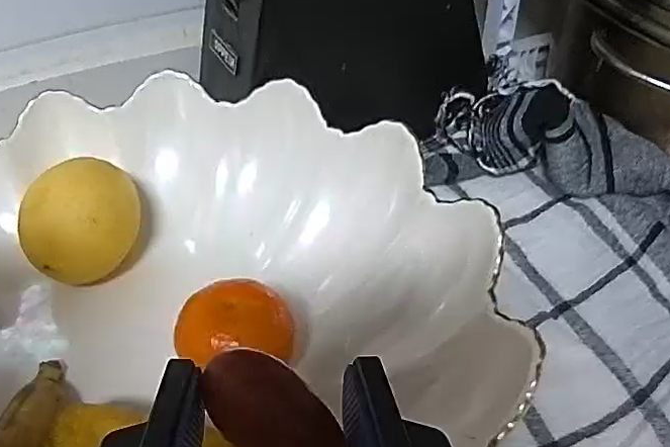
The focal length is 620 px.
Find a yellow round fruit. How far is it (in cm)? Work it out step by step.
Location: (80, 208)
Endpoints: (79, 158), (79, 284)
Size in pixels = 284 - 158 = 126 px
Real size: about 5.7 cm
Distance = focal length * real size / size in pixels = 620 * 5.7 / 126 = 28.0 cm
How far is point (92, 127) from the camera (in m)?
0.307
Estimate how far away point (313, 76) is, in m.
0.313
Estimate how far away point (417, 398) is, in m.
0.214
